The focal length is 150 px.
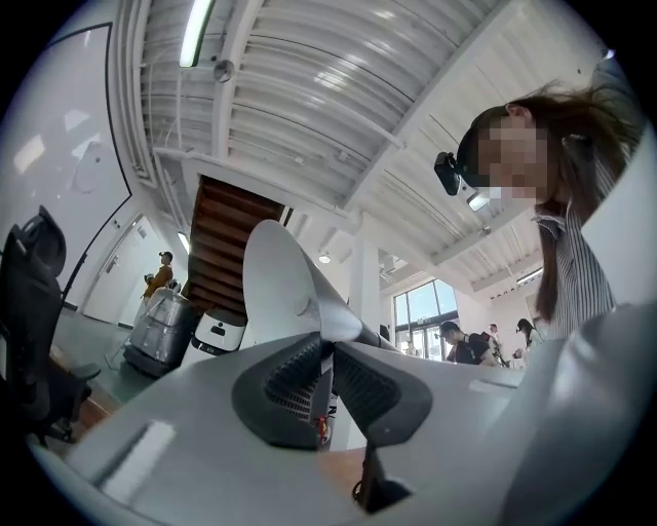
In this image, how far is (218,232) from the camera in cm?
208.1

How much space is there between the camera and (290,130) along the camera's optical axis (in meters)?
1.33

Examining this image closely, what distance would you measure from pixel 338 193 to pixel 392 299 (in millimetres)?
7705

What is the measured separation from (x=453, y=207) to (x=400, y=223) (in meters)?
0.77

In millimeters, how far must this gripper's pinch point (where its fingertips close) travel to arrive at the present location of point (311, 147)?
1873

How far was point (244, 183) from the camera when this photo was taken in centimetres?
162.6

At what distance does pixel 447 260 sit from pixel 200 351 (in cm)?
371.5

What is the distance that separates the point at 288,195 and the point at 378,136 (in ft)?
3.84

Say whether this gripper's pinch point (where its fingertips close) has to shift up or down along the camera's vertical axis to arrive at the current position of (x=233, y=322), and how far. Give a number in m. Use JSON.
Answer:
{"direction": "down", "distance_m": 0.674}

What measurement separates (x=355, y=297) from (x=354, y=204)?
3.496 ft

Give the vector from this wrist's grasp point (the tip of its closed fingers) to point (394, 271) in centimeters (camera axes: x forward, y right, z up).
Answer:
(759.5, 350.4, -49.0)

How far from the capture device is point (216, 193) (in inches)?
72.24

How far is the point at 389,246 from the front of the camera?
217.7cm

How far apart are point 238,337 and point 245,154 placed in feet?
7.24

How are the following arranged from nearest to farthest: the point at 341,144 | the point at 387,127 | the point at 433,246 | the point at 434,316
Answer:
the point at 387,127 → the point at 341,144 → the point at 433,246 → the point at 434,316

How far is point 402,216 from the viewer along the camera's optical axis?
2005mm

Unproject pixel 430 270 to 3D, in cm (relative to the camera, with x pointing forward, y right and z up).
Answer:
(251.5, 187.6, -17.1)

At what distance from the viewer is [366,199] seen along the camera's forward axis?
1913mm

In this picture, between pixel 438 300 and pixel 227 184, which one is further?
pixel 438 300

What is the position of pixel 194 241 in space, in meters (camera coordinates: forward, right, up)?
(2.066, -2.169, 0.317)

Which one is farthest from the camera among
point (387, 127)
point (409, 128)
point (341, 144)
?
point (341, 144)

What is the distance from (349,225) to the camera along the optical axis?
1976 mm

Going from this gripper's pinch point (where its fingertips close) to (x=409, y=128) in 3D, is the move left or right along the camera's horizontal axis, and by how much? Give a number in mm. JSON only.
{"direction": "right", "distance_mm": 704}

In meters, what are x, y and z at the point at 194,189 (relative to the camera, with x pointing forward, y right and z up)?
(1.768, -1.983, 1.074)

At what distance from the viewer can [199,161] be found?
4.520ft

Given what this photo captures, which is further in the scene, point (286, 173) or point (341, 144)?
point (286, 173)
